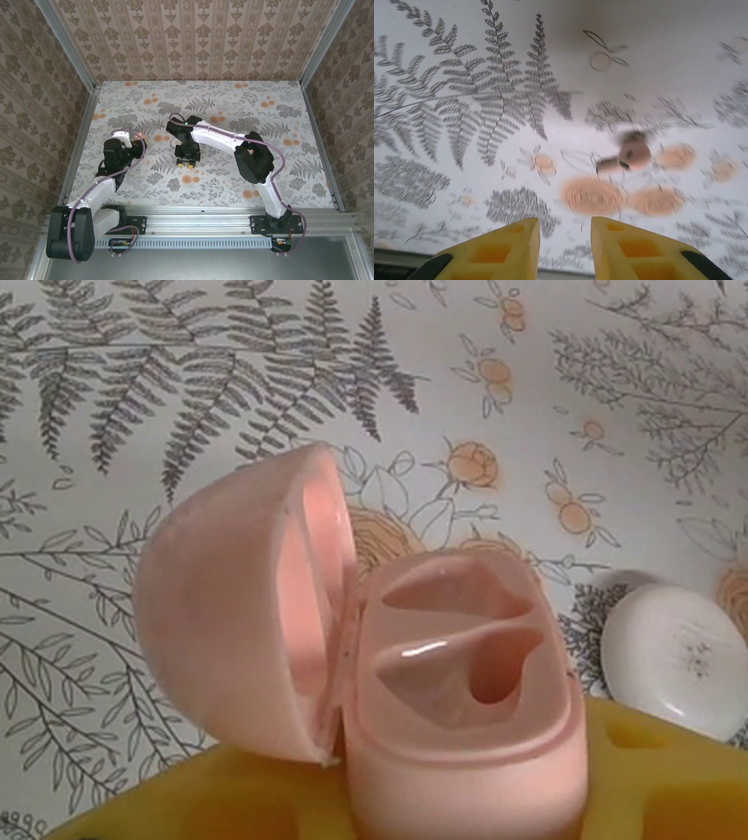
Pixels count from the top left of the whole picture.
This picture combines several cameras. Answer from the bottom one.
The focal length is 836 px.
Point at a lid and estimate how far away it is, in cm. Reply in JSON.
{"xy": [244, 596], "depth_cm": 6.3}
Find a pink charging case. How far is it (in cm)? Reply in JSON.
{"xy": [454, 701], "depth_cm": 7.5}
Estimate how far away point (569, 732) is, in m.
0.064
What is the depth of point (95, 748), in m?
0.180
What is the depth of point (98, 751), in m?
0.180
